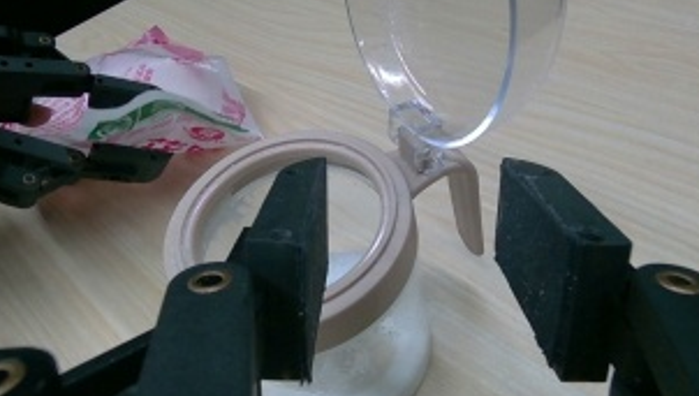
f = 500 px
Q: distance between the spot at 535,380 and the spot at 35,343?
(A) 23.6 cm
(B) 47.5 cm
A
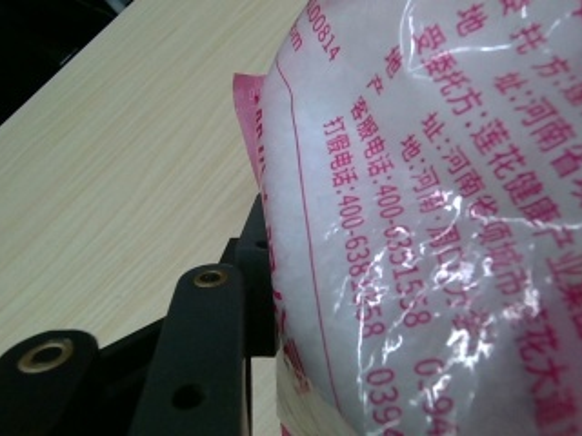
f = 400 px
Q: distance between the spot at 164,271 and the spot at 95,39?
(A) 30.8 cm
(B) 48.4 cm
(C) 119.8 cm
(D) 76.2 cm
A
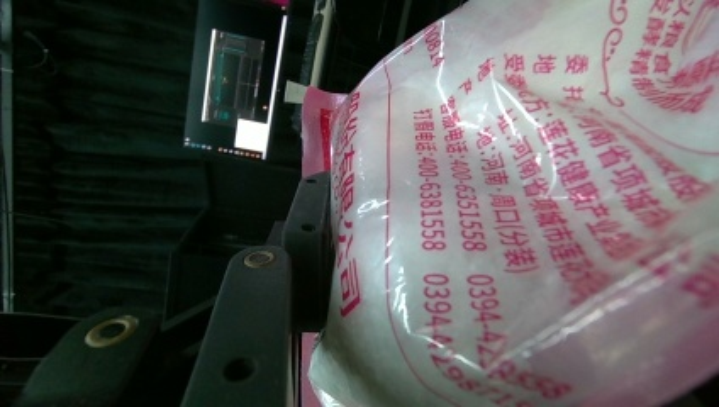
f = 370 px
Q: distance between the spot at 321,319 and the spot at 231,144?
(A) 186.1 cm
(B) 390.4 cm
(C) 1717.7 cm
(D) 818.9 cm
A
